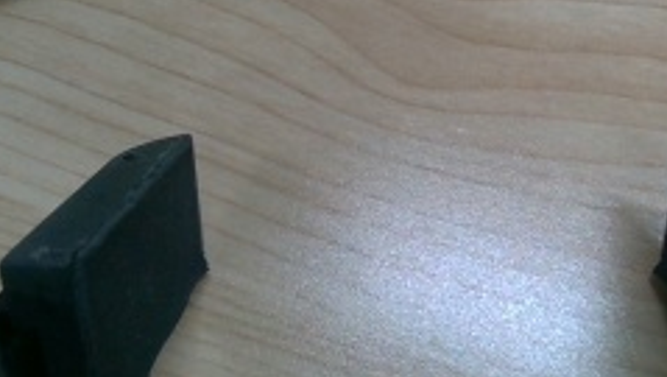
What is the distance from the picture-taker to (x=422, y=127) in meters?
0.114

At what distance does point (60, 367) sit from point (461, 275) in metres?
0.062

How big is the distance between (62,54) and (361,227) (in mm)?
72

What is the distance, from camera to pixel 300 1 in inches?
5.04

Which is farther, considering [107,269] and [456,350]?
[456,350]

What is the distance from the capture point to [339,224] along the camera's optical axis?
10.8 cm

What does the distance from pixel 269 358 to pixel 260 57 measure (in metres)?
0.059

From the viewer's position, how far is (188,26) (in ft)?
0.418

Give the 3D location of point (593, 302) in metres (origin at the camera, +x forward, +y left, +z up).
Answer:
(0.100, -0.043, -0.019)

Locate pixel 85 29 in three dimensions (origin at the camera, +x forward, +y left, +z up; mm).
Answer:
(129, 52, 34)

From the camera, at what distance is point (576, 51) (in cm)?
11.8

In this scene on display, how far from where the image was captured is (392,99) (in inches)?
4.61

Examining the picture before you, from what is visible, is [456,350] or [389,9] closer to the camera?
[456,350]

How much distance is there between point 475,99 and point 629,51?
3.4 centimetres

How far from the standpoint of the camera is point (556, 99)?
0.114 metres

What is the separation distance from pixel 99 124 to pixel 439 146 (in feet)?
0.214

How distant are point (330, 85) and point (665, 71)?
67 mm

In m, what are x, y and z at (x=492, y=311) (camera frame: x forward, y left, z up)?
(0.100, -0.026, -0.020)

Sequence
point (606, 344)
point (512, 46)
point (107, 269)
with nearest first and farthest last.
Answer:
point (107, 269) < point (606, 344) < point (512, 46)

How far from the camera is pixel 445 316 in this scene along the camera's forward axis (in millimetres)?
101

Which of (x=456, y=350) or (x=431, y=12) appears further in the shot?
(x=431, y=12)

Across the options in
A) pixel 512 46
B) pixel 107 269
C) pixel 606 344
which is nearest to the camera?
pixel 107 269

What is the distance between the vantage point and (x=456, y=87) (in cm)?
11.7
